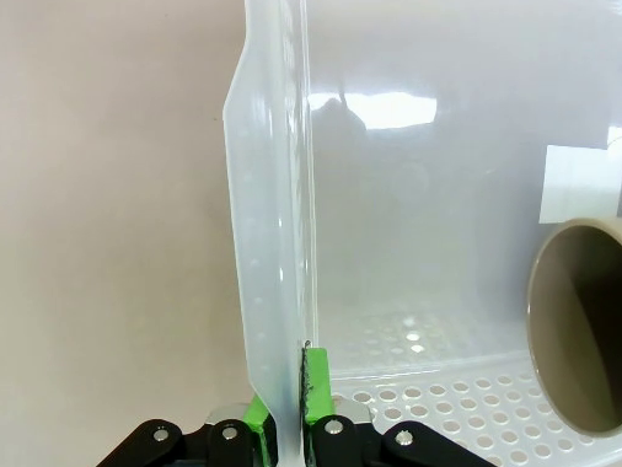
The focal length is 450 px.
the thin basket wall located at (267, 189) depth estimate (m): 0.098
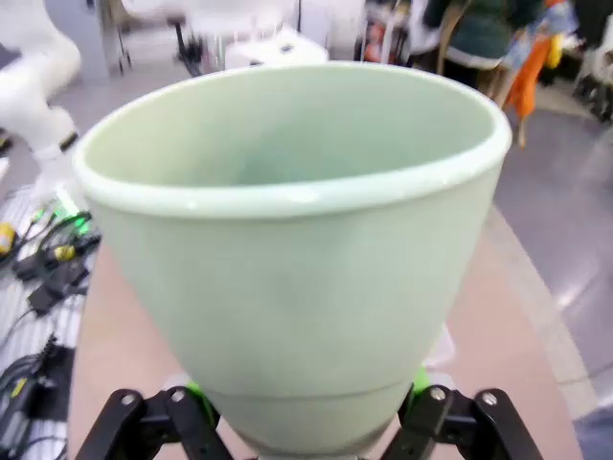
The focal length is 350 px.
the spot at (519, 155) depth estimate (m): 2.326
